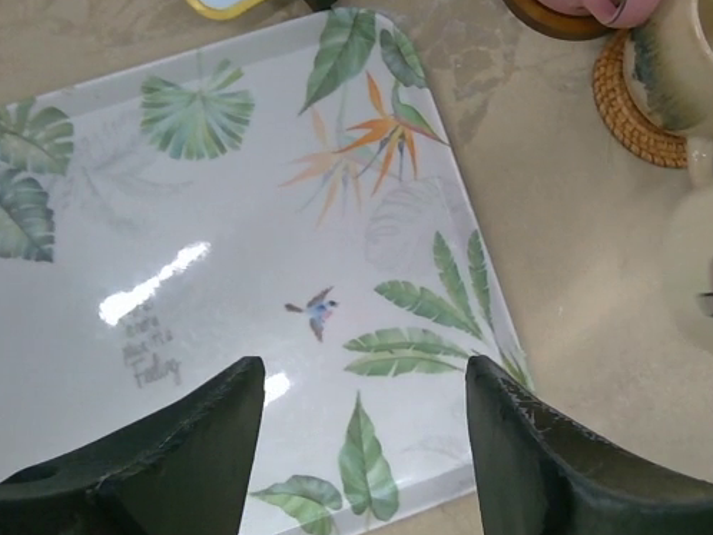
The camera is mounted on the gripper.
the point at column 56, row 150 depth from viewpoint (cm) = 35.8
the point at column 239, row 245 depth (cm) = 35.0
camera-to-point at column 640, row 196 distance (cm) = 35.3
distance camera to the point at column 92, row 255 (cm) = 35.1
